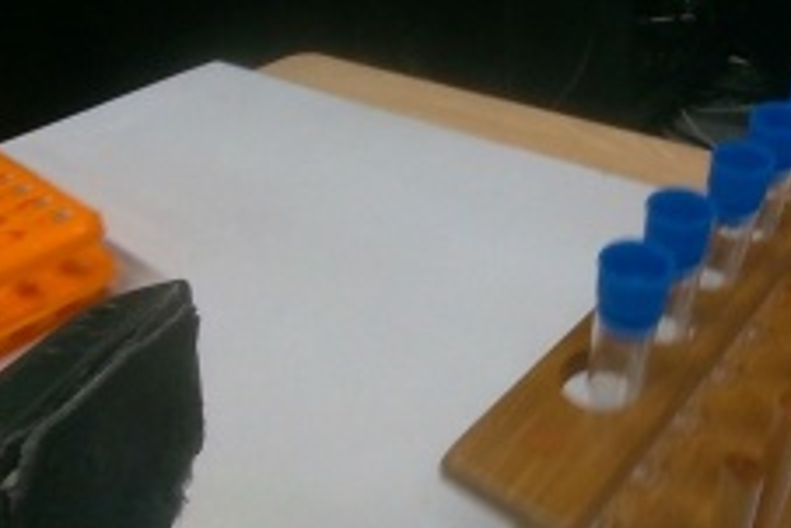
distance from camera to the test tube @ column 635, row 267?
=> That's 17 cm.
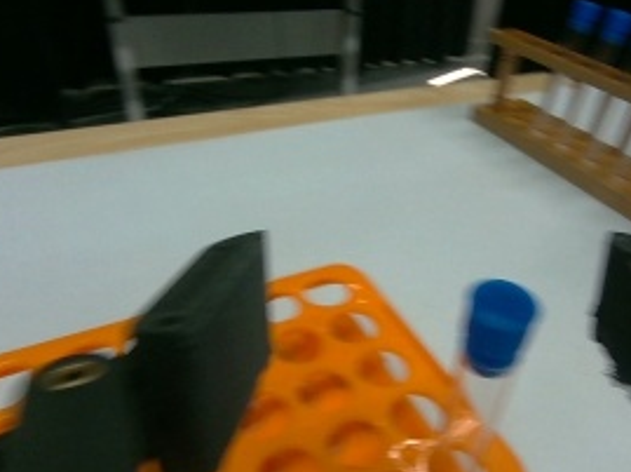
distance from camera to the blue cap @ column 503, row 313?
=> That's 11 cm.
